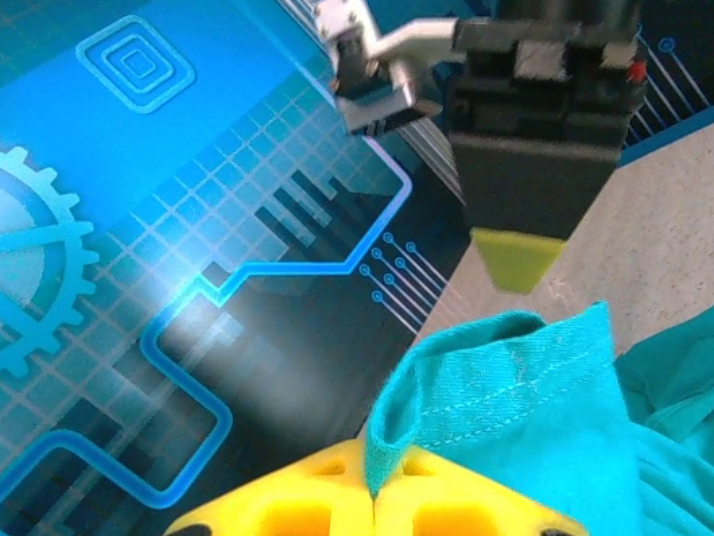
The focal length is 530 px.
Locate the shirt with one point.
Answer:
(544,403)

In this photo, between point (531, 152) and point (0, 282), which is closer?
point (531, 152)

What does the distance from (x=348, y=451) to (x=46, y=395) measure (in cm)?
55.9

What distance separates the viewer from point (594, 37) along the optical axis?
16.5 cm

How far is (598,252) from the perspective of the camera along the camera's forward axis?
573mm

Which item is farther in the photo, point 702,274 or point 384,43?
point 702,274

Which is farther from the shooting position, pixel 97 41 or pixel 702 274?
pixel 97 41

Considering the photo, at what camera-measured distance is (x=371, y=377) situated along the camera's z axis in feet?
2.38

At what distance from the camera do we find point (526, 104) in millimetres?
186

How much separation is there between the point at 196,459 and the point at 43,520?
150 mm

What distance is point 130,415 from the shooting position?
1.857ft

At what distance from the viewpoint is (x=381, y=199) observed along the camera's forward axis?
2.724 ft

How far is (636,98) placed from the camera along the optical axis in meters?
0.18

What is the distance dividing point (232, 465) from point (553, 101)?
0.55 metres

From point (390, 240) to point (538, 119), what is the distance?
0.63 m

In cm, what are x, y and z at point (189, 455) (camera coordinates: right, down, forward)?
(-18.7, 21.0, 58.2)

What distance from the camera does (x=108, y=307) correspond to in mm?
589

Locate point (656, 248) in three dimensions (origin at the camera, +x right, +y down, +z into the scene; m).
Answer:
(0.289, -0.019, 0.497)
